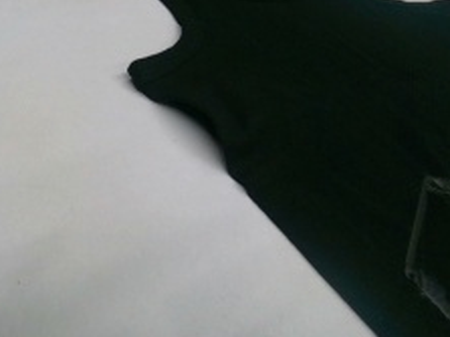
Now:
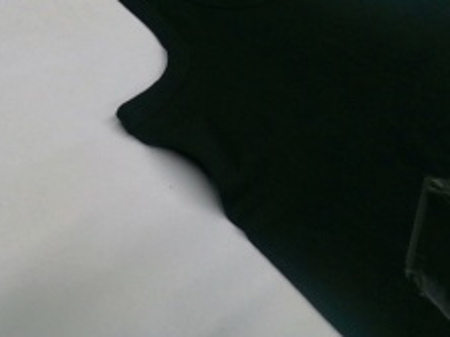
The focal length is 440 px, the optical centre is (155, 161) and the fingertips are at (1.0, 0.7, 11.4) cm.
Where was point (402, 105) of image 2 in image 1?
[405, 100]
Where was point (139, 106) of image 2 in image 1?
[150, 66]
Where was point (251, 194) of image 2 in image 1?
[253, 155]
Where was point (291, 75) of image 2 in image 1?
[300, 61]
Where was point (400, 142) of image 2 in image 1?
[401, 130]
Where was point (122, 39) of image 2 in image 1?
[137, 10]
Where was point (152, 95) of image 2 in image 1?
[164, 59]
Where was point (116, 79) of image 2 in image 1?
[128, 42]
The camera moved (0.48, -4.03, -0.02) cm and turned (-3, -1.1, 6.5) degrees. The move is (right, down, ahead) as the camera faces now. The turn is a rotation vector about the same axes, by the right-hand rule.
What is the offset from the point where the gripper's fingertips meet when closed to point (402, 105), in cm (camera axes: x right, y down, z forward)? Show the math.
Same point in image 1: (405, 100)
Lens distortion: small
With the camera's turn undone = (405, 100) rotated by (3, 1.1, -6.5) degrees = (409, 46)
Parallax in y = 46 − 105 = -59 px
Pixels from centre = 46 − 161 = -115 px
Depth = (focal length × move down − pixels from centre × move ahead) / parallax = (440 × (-4.03) − (-115) × (-0.02)) / (-59) = (-1773.2 − 2.3) / (-59) = -1775.5 / (-59) = 30.1 cm
Right of the camera ≈ 17.1 cm
Down from the camera ≈ -3.9 cm
From the fingertips = (right, down, depth) − fingertips = (17.1, -3.9, 30.1) − (1.0, 0.7, 11.4) = (16.1, -4.6, 18.7) cm
Between the fingers? no
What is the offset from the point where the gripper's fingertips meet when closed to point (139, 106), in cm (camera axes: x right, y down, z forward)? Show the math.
Same point in image 1: (150, 66)
Lens distortion: small
With the camera's turn undone = (150, 66) rotated by (3, 1.1, -6.5) degrees = (146, 42)
Parallax in y = 42 − 106 = -64 px
Pixels from centre = 42 − 161 = -119 px
Depth = (focal length × move down − pixels from centre × move ahead) / parallax = (440 × (-4.03) − (-119) × (-0.02)) / (-64) = (-1773.2 − 2.38) / (-64) = -1775.58 / (-64) = 27.7 cm
Right of the camera = (x − centre x) × depth / focal length = (139 − 155) × 27.7 / 440 = -1.0 cm
Down from the camera = (y − centre y) × depth / focal length = (106 − 161) × 27.7 / 440 = -3.5 cm
From the fingertips = (right, down, depth) − fingertips = (-1.0, -3.5, 27.7) − (1.0, 0.7, 11.4) = (-2.0, -4.2, 16.3) cm
Between the fingers? no
